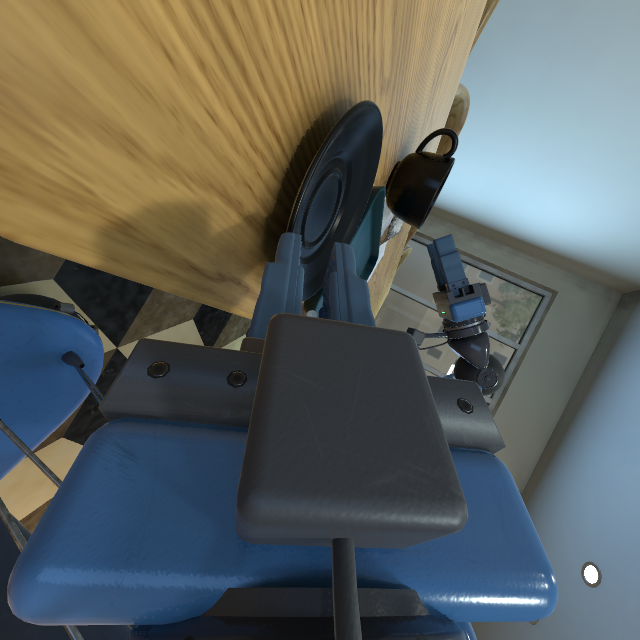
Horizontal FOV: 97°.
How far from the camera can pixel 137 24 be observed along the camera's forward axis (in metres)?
0.08

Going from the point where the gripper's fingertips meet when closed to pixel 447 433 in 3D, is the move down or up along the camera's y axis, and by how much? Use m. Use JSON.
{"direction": "down", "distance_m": 0.061}

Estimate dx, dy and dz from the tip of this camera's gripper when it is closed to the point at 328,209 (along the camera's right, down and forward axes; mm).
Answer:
(11, -66, 96)

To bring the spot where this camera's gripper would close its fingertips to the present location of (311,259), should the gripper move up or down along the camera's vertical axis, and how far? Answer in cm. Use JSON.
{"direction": "up", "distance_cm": 2.4}

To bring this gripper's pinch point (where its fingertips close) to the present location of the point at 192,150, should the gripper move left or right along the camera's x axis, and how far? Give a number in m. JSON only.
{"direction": "left", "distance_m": 0.046}

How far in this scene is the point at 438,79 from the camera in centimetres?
40.5

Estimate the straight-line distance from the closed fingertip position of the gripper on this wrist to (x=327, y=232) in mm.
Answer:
133

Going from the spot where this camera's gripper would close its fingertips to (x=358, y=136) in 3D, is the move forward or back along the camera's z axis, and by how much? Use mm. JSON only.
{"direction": "forward", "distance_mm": 58}

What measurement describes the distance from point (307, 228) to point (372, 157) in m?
0.09

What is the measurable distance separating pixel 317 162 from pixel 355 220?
0.483 ft

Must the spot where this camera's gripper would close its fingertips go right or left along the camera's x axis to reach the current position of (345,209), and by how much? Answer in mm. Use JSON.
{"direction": "right", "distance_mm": 29}

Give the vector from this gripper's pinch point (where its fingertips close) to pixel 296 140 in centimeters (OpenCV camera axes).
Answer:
(-1.0, -7.5, 1.4)

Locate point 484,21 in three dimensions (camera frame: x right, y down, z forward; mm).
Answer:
(341, -618, 585)

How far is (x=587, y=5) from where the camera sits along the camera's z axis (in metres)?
1.18

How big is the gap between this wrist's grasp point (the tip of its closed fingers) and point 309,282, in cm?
11.6

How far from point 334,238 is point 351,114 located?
0.13 m

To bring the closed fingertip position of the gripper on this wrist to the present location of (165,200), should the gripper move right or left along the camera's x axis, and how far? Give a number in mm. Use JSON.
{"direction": "left", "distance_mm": 57}

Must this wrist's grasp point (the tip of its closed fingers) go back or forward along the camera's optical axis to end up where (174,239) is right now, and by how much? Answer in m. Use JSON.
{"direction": "back", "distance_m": 0.031}

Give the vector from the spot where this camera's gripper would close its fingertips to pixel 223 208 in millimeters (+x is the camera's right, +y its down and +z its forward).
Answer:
(-45, -23, -13)

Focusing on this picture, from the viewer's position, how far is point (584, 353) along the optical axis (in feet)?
8.95
